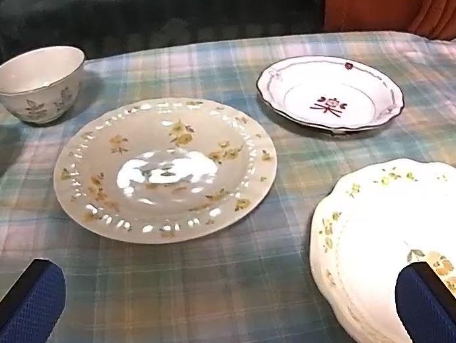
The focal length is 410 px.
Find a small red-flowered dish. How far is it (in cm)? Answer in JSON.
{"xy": [331, 95], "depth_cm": 50.5}
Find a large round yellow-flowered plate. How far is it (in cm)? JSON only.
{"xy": [166, 169], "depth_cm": 39.6}
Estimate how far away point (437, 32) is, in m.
0.643
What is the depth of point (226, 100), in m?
0.511
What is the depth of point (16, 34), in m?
0.742
